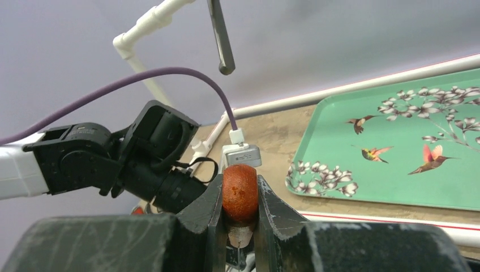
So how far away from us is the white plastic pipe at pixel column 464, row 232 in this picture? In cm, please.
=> Around 27.5 cm.
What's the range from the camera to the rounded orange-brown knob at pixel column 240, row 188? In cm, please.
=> Around 10.8 cm.
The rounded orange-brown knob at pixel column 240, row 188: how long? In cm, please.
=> Around 2.6 cm.
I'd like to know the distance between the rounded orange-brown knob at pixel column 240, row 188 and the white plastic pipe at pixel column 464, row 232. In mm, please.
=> Around 312 mm.
